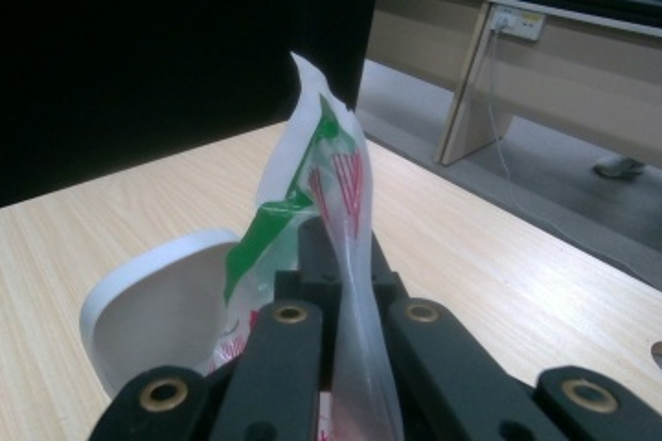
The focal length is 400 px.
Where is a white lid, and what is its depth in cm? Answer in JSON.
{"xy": [155, 309], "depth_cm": 14.8}
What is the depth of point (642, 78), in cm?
125.0
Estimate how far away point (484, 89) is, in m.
1.616
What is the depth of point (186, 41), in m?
0.688
